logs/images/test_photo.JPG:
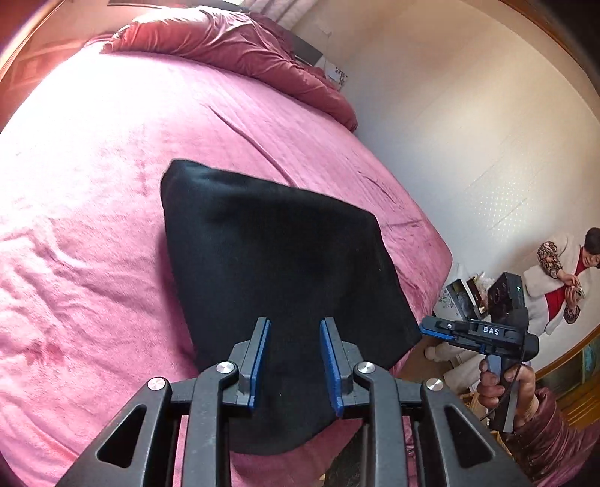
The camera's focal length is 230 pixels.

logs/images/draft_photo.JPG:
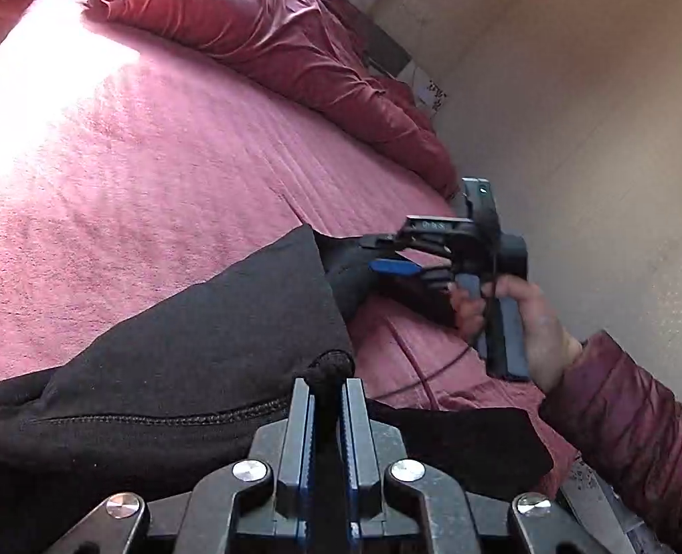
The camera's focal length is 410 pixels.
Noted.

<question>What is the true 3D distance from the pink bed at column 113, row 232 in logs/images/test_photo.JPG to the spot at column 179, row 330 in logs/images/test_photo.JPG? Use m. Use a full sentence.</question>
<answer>Measured point to point, the pink bed at column 113, row 232 in logs/images/test_photo.JPG and the spot at column 179, row 330 in logs/images/test_photo.JPG are 0.11 m apart.</answer>
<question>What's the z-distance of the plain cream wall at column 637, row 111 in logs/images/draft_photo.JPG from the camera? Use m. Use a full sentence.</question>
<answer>Seen from the camera, the plain cream wall at column 637, row 111 in logs/images/draft_photo.JPG lies at a depth of 1.70 m.</answer>
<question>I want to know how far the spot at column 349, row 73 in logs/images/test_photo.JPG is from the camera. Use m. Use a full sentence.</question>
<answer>The range from the camera to the spot at column 349, row 73 in logs/images/test_photo.JPG is 1.88 m.</answer>
